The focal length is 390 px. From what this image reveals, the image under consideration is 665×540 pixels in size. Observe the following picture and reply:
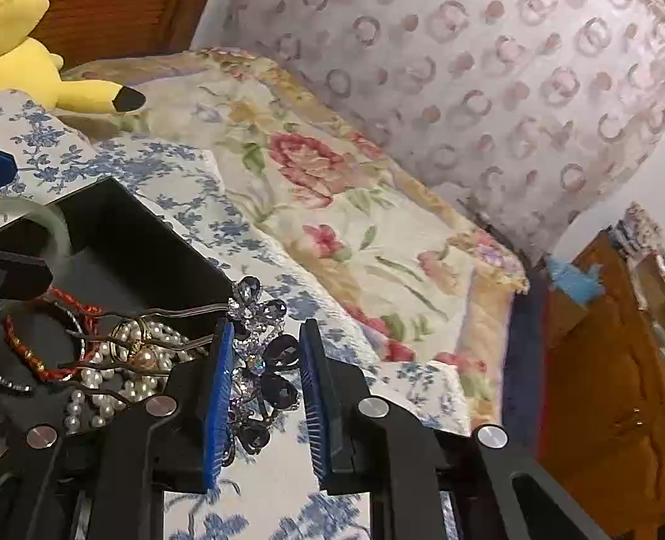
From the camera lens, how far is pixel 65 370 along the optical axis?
0.527 ft

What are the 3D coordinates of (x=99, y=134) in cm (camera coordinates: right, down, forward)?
(-42.3, -24.7, 59.5)

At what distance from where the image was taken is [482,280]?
1.088m

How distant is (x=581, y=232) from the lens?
1819 millimetres

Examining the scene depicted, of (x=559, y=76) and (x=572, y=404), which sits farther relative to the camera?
(x=559, y=76)

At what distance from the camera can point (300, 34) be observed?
5.814ft

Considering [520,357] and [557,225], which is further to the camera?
[557,225]

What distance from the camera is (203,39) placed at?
186.6 centimetres

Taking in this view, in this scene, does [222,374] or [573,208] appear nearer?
[222,374]

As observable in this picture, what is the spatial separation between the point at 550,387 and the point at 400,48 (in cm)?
170.6

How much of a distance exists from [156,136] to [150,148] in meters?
0.139

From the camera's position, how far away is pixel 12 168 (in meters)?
0.134

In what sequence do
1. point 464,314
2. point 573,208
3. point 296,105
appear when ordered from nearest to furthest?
point 464,314
point 296,105
point 573,208

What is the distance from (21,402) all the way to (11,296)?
9.1 cm

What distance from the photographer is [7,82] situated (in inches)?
14.88

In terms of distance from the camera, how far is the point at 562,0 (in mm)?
1272

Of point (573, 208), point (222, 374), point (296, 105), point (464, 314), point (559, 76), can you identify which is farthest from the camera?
point (573, 208)

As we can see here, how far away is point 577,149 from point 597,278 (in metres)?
0.622

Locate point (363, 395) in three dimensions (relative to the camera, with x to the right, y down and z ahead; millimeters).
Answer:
(8, 30, 91)

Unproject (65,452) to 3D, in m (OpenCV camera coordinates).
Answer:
(-0.052, 0.040, 0.060)

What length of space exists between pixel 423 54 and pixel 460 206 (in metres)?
0.814

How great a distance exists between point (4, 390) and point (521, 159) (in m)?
2.053

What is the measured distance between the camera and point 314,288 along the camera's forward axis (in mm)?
686
